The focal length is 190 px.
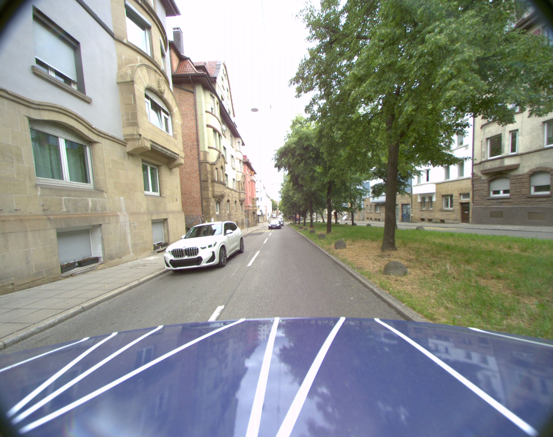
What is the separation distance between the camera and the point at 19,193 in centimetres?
490

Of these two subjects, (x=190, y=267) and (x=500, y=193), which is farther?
(x=500, y=193)

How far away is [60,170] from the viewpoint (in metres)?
6.10

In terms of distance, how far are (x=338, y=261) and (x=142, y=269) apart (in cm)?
746

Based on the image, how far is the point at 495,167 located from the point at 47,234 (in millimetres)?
27189

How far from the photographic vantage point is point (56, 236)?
19.3ft

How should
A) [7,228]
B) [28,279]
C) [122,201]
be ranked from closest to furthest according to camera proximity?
[7,228]
[28,279]
[122,201]

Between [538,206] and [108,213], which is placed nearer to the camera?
[108,213]

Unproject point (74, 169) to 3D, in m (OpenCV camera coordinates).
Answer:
(-7.19, -1.79, 6.87)

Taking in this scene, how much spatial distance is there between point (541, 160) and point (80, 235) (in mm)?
26664

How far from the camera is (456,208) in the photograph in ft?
66.9

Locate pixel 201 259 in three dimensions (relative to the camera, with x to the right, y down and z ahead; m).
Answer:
(-2.31, 1.18, 5.88)

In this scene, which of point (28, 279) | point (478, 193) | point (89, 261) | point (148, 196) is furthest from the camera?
point (478, 193)

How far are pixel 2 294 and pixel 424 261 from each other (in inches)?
420

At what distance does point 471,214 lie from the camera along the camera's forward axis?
1883cm

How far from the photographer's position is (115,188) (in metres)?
7.79

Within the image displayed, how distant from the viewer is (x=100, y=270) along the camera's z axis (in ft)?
22.7

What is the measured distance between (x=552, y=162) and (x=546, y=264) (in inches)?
611

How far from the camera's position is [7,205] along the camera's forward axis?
4691mm

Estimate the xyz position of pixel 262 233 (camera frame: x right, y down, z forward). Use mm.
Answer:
(-1771, 1502, 22636)

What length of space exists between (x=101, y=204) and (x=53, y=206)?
5.05ft

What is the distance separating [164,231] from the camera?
1110 cm

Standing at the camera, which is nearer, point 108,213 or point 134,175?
point 108,213
